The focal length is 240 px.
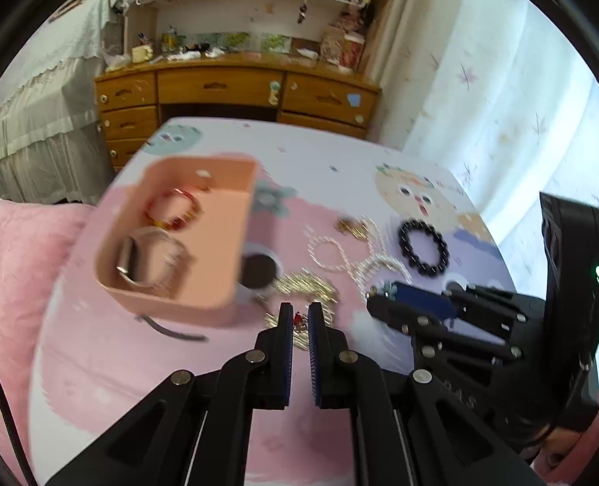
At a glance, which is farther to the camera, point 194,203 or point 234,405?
point 194,203

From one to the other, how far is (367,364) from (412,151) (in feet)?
2.056

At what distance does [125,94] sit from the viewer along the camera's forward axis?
0.632 m

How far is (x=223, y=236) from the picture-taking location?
0.240 meters

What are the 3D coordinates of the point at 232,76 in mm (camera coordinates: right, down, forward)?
(-229, -585, 661)

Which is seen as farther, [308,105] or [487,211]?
[308,105]

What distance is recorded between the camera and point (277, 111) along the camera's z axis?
786mm

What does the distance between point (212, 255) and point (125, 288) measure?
9.4cm

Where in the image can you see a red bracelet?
(175, 209)

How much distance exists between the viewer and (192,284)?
20.0cm

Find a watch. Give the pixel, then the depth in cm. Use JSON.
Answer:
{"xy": [150, 262], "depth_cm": 20.1}

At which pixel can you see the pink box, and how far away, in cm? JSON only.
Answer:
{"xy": [220, 259], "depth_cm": 22.2}

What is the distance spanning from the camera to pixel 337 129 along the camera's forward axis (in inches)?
32.83

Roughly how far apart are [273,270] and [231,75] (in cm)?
77.7

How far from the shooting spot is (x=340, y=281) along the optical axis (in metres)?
0.234

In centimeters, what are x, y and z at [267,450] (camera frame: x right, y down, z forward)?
(-2.3, 15.3, 12.5)

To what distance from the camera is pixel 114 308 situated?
16.6cm

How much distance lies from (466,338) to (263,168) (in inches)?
12.47

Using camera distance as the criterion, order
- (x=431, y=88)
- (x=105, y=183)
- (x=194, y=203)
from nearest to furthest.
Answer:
(x=194, y=203), (x=431, y=88), (x=105, y=183)

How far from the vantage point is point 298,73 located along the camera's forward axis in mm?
665

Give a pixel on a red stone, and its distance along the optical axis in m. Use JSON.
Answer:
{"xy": [300, 322], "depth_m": 0.198}
